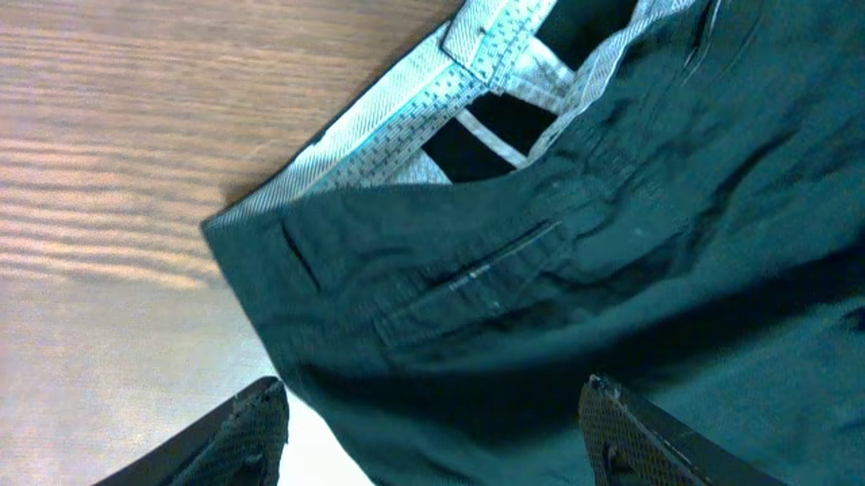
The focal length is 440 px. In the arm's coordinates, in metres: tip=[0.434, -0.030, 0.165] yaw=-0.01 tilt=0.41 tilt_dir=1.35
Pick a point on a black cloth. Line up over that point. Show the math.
Black cloth: at (650, 262)
Spot straight below the gripper: (408, 284)
Error right in the image ≈ 0.155 m
Error up in the image ≈ 0.015 m
Image right, in the arm's axes = (cos(yaw), sin(yaw)) = (cos(-0.01), sin(-0.01)) = (1.000, -0.010)
Image up, in the arm's axes = (-sin(yaw), cos(yaw)) = (0.010, 1.000)
Move = error right × image right + error up × image up = 0.155 × (1.000, -0.010) + 0.015 × (0.010, 1.000) = (0.155, 0.013) m
Target = tip + move = (0.434, -0.030) + (0.155, 0.013) = (0.589, -0.017) m
Distance to move = √(0.155² + 0.013²) = 0.156 m
Lined up before the move (within 0.02 m)? 0.156 ≥ 0.02, so no
